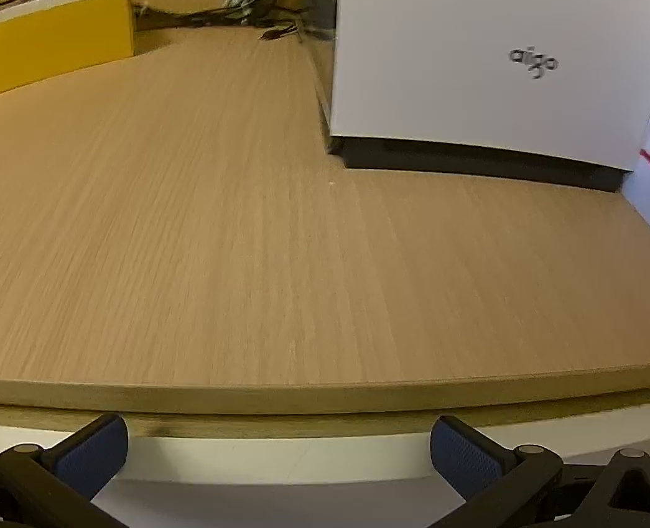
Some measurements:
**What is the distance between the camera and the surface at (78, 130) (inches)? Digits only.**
10.9

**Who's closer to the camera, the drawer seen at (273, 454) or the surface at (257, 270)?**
drawer seen at (273, 454)

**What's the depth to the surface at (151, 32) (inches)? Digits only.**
20.3

